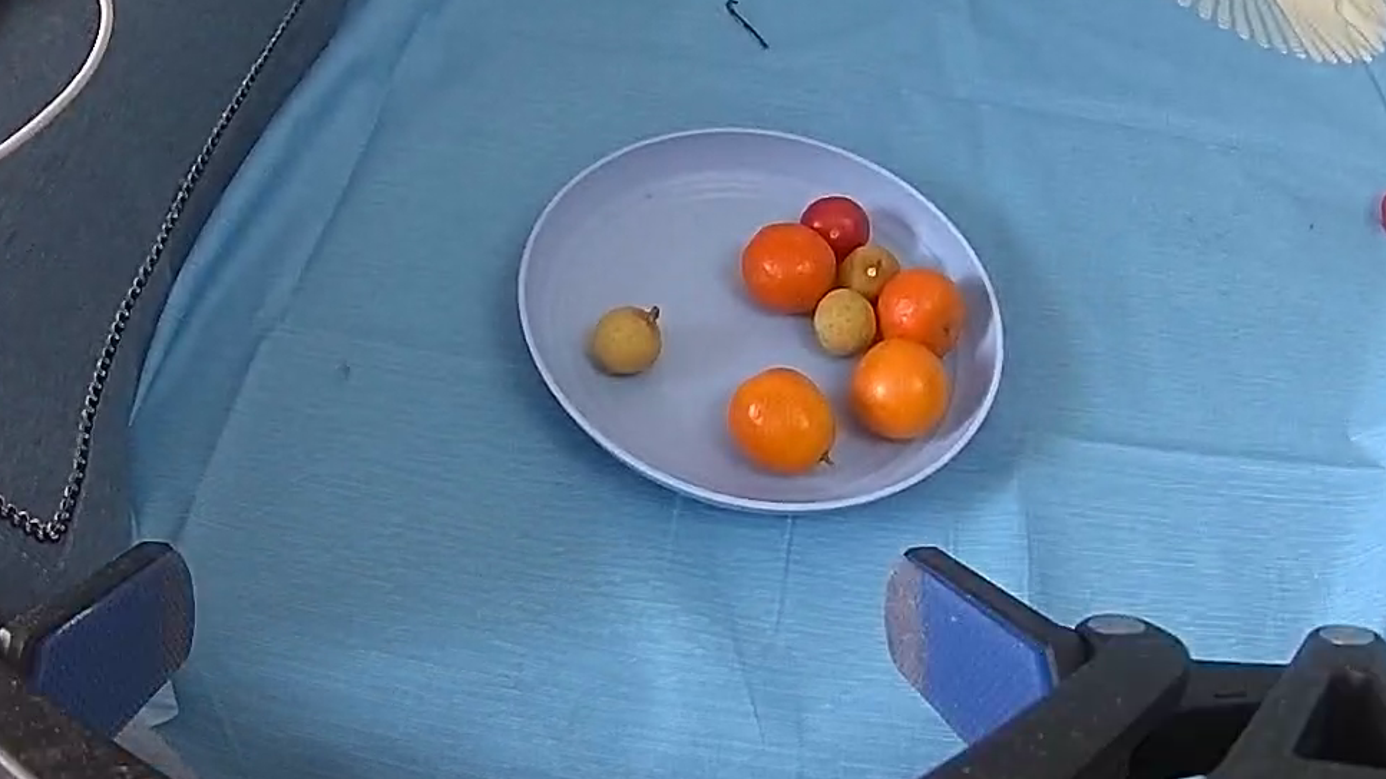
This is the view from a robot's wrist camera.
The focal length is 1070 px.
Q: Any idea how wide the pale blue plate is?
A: About 7.7 inches.
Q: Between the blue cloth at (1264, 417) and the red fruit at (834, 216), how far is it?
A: About 8.6 inches.
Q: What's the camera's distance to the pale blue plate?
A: About 18.1 inches.
